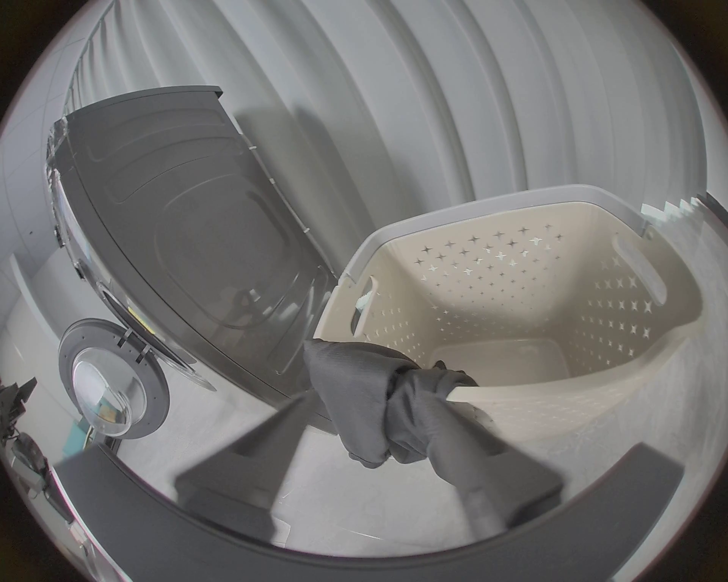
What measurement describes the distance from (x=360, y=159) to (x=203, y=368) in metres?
0.60

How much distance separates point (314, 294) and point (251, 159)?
1.189 feet

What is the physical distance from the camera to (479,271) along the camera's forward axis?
0.31 m

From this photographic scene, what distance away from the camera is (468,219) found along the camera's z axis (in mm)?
269

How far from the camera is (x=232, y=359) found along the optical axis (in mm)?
260

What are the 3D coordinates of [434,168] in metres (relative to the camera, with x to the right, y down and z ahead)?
(0.191, -0.339, 0.476)

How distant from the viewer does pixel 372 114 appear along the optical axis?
444 mm

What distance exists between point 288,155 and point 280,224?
0.27m

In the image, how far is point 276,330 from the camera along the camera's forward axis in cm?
35.5

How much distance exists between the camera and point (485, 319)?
38.2cm

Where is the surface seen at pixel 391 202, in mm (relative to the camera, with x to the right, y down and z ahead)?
(79, -271, 573)

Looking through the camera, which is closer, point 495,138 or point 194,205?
point 194,205

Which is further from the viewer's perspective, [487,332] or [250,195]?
[487,332]

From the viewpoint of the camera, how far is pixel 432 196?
54.4 cm

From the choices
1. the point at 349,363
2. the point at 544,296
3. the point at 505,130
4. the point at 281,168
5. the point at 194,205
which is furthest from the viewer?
the point at 281,168

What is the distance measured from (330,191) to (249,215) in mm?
330

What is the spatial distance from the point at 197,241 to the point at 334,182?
0.46m

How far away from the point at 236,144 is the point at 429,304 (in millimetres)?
555

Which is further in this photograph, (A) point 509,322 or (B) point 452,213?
(A) point 509,322

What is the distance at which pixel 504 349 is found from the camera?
395mm

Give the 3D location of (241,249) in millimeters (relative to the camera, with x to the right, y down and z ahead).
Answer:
(-225, -73, 318)

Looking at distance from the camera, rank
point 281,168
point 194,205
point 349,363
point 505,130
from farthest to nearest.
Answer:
1. point 281,168
2. point 505,130
3. point 194,205
4. point 349,363

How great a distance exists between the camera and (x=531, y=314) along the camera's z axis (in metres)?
0.33
